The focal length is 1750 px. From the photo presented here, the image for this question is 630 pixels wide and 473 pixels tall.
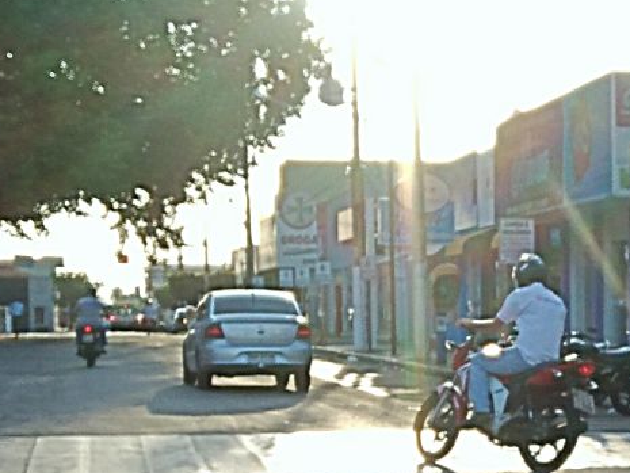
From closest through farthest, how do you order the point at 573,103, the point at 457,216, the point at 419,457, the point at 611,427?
the point at 419,457
the point at 611,427
the point at 573,103
the point at 457,216

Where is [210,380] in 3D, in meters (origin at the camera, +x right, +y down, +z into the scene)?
(-1.57, 2.17, 26.46)

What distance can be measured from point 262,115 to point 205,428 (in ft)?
134

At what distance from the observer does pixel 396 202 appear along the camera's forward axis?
4653 cm

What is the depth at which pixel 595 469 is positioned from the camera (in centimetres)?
1416

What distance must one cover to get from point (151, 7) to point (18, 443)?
37548mm

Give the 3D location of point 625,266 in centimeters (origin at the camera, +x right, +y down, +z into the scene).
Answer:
(609, 59, 3427)

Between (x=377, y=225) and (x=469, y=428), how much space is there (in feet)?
118

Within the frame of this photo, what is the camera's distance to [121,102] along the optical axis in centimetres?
5382

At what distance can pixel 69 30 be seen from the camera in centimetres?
5091

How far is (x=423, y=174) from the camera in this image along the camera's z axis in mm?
39312

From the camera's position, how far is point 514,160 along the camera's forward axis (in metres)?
38.0

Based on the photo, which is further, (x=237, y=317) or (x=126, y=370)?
(x=126, y=370)

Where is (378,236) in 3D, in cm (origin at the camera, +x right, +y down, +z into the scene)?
(181, 0, 4976)

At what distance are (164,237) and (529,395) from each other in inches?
1939

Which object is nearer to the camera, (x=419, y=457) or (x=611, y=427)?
(x=419, y=457)

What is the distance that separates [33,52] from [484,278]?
1491 centimetres

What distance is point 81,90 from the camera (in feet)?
171

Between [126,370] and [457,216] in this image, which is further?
[457,216]

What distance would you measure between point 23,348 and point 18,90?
7.40 meters

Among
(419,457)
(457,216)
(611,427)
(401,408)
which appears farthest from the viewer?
(457,216)

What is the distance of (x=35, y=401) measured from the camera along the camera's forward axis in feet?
75.5

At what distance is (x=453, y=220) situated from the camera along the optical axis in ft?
151
